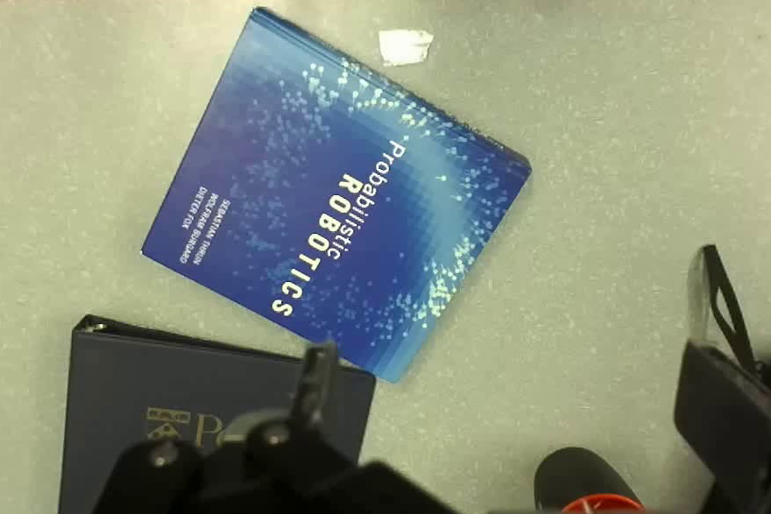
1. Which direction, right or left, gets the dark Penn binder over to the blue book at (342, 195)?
right
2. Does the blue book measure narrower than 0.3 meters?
yes
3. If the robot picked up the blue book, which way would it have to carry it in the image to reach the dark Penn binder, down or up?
down
